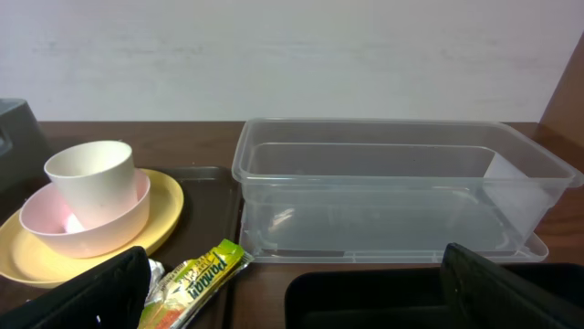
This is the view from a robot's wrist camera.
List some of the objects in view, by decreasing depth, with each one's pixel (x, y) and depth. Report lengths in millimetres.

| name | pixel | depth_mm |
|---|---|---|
| gray plastic object | [25, 150] | 417 |
| black tray | [210, 214] | 356 |
| pink bowl | [46, 215] | 307 |
| yellow plate | [25, 259] | 289 |
| white cup | [95, 179] | 273 |
| clear plastic container | [314, 190] | 264 |
| black tray | [410, 299] | 252 |
| green snack packet | [181, 293] | 239 |

